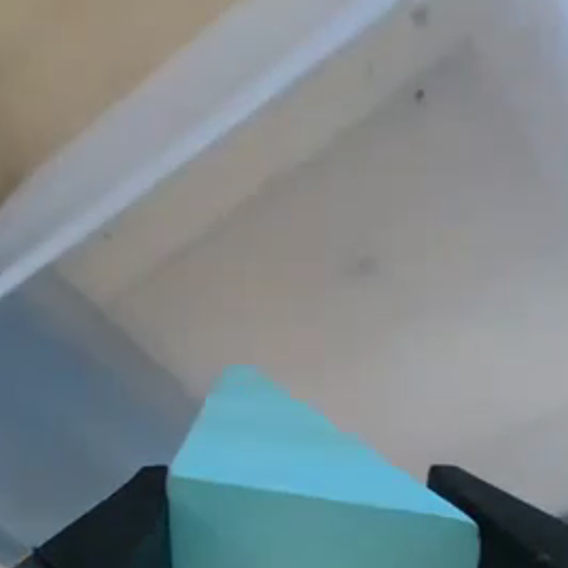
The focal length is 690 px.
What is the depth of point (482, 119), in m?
0.129
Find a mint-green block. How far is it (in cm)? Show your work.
Location: (323, 554)
Endpoints: (167, 489), (478, 558)
Size in pixels = √((478 − 167)² + (558 − 489)²) = 319 px
True size ≈ 3.9 cm
Distance = focal length × true size ÷ size in pixels = 690 × 3.9 ÷ 319 = 8.4 cm
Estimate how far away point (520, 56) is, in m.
0.120
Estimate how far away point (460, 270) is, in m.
0.153
